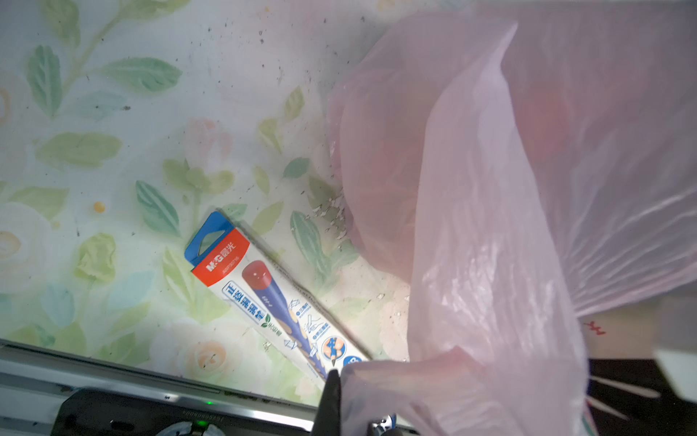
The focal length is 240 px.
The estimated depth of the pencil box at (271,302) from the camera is 21.3 cm.
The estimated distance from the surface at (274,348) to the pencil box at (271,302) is 4.7 cm.
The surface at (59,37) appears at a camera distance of 19.0 cm.
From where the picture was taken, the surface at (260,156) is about 22.2 cm away.
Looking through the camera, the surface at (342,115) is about 23.7 cm away.
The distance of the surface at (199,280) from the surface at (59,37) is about 20.5 cm.
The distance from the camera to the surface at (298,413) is 23.9 cm.
